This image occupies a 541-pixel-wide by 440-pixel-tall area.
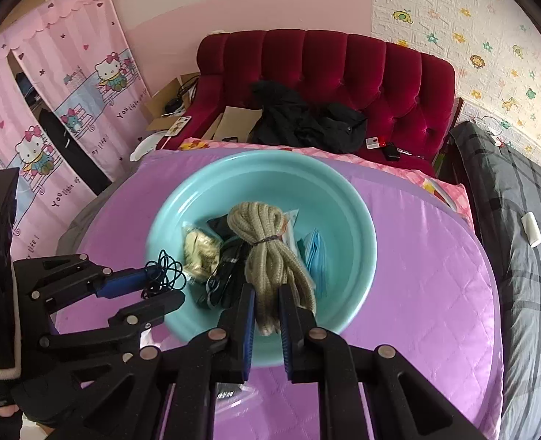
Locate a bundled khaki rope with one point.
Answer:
(267,242)

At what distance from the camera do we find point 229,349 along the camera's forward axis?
7.1 centimetres

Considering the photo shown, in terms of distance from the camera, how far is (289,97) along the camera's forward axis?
2.675 feet

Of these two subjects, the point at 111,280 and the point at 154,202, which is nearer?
the point at 111,280

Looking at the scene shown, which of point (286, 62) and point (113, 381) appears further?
point (286, 62)

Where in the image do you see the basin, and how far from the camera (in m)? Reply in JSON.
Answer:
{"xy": [355, 213], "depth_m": 0.254}

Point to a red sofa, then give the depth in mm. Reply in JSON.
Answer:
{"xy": [344, 77], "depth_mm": 808}

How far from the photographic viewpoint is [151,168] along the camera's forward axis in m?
0.451

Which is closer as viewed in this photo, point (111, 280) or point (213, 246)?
point (111, 280)

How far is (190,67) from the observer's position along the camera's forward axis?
1088 mm

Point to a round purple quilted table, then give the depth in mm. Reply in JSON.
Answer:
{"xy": [435, 290], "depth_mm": 258}

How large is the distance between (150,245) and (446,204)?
49.3 cm

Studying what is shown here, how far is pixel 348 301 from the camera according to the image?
0.201m

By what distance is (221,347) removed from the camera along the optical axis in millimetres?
71

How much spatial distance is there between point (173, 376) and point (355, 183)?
0.390 m

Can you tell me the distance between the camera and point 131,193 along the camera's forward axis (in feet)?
1.385

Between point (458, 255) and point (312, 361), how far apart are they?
0.366 meters

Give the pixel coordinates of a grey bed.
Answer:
(527, 216)

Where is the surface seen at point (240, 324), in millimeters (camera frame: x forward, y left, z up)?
(84, 12, -42)

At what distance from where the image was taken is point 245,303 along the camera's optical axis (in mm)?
100

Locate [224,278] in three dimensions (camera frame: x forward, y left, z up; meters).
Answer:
(0.265, 0.056, -0.071)

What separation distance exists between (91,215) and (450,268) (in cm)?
72.0
